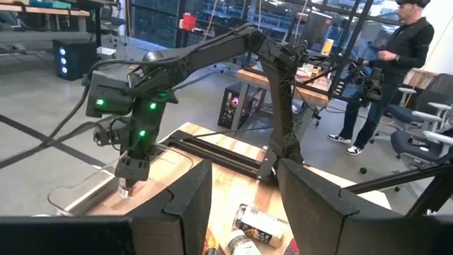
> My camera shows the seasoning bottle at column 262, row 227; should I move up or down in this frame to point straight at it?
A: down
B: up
A
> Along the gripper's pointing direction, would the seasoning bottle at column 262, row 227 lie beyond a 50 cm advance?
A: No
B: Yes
A
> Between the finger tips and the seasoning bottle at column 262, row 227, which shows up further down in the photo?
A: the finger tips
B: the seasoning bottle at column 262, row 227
B
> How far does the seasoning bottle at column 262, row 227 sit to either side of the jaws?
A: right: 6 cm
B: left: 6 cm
A
